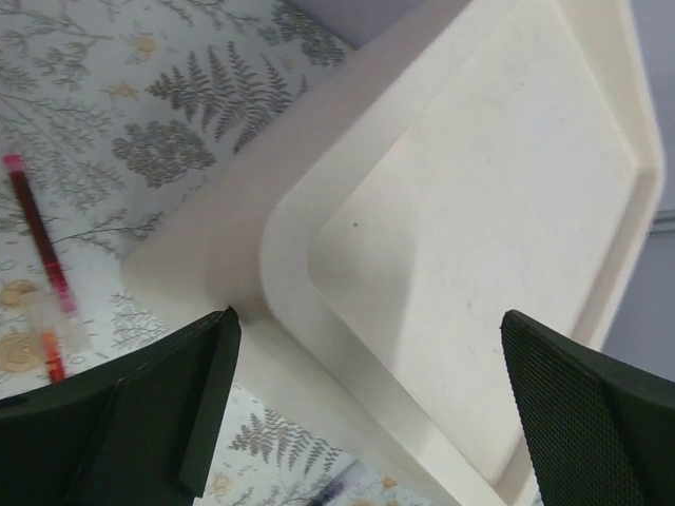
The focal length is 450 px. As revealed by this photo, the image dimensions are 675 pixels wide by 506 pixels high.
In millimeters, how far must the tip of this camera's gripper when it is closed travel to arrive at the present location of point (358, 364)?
17

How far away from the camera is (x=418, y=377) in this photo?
19.2 cm

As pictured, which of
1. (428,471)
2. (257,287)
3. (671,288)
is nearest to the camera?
(257,287)

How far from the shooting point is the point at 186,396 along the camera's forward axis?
11.1 centimetres

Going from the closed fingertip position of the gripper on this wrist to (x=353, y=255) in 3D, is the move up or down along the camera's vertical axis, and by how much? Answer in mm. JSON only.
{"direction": "up", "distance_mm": 19}

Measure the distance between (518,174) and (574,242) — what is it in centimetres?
6.5

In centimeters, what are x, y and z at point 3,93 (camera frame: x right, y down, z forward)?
(-22.5, -10.8, 32.5)

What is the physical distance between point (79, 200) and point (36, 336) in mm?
99

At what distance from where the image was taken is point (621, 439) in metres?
0.072

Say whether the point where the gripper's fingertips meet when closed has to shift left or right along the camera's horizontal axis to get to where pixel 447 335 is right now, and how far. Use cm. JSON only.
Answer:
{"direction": "right", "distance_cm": 4.0}

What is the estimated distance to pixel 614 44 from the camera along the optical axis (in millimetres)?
258

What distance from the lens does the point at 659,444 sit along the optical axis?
6.2cm

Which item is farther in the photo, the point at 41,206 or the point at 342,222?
the point at 41,206

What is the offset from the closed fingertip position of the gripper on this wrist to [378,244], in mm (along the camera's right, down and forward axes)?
(7, -24, 37)

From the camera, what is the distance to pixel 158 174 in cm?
37.2

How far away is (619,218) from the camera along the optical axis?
0.294 m

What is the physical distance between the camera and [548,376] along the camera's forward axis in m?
0.103

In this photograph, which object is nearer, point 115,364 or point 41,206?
point 115,364

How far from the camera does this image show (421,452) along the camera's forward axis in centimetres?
15.9

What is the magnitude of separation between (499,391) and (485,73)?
0.159m

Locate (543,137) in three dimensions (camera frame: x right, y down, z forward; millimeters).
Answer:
(116, -65, 247)

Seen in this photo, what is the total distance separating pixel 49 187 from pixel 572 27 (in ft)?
1.188

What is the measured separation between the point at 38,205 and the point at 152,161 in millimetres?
83

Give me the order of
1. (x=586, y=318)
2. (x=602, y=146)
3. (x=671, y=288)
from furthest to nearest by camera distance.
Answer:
(x=671, y=288) → (x=602, y=146) → (x=586, y=318)

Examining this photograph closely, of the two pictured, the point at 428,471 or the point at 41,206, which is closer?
the point at 428,471

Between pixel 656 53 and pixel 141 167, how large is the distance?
45.2 cm

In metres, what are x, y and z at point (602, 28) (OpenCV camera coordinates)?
(0.157, -0.133, 0.255)
